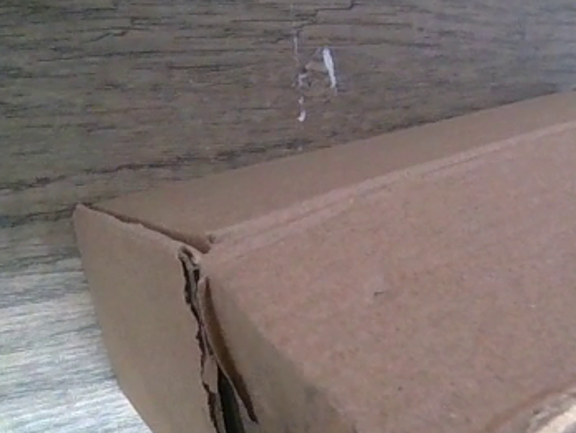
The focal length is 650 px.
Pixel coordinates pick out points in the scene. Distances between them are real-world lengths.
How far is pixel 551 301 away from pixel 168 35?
0.13 metres

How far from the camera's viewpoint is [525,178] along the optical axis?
120 mm

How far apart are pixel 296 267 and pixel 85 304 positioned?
90 mm

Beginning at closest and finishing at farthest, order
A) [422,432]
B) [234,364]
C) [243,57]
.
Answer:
[422,432]
[234,364]
[243,57]

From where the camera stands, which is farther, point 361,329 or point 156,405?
point 156,405

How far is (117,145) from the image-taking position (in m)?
0.17

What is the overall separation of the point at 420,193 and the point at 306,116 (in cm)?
8.3

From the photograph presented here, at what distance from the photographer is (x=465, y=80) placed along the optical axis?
0.22 metres

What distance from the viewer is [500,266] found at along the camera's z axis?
0.309 ft

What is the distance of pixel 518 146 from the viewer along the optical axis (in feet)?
0.44

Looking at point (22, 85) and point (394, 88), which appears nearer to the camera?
point (22, 85)

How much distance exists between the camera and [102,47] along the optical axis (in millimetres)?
168

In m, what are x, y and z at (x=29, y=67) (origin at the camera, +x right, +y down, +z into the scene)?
(-0.062, -0.036, 0.160)

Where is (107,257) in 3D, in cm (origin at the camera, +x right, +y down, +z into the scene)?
(-3.9, 0.9, 14.2)

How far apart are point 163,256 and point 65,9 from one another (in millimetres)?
86

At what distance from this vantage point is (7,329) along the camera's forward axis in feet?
0.52

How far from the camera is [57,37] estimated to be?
16.3cm
